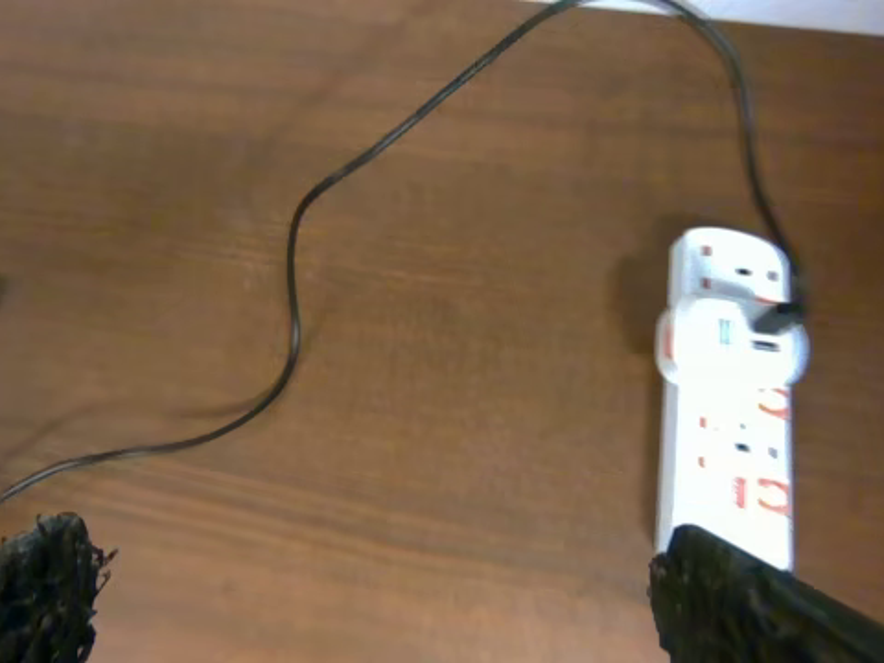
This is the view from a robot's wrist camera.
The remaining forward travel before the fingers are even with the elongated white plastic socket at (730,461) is 20.2 centimetres.
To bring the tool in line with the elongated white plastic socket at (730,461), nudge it right.
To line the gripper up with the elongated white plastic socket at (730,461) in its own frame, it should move 19.4 centimetres right and 13.4 centimetres down.
